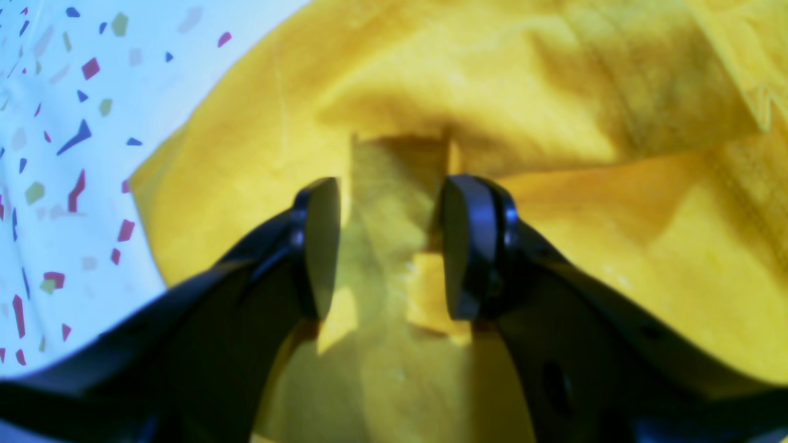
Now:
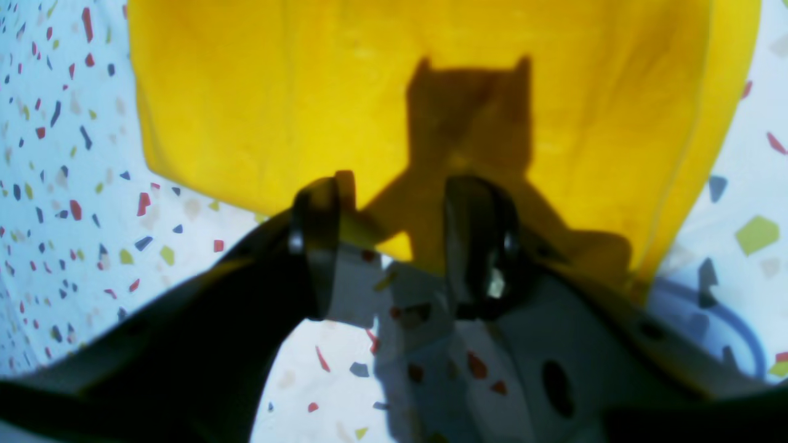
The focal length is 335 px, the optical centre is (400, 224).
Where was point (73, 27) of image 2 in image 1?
out of view
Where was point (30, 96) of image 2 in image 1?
out of view
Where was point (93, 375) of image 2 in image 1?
on the gripper
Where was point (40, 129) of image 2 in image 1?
out of view
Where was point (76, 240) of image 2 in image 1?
out of view
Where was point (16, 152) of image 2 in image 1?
out of view
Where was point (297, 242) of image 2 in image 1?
moved
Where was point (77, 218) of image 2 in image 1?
out of view
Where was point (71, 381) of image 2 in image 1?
on the gripper
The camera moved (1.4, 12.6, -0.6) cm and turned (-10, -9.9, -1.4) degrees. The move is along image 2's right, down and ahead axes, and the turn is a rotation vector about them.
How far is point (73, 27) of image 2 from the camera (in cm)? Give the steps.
Same point in image 1: out of view, so can't triangulate
Estimated depth ≈ 18.2 cm
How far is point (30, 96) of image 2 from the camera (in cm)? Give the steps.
Same point in image 1: out of view, so can't triangulate
Estimated depth ≈ 20.9 cm
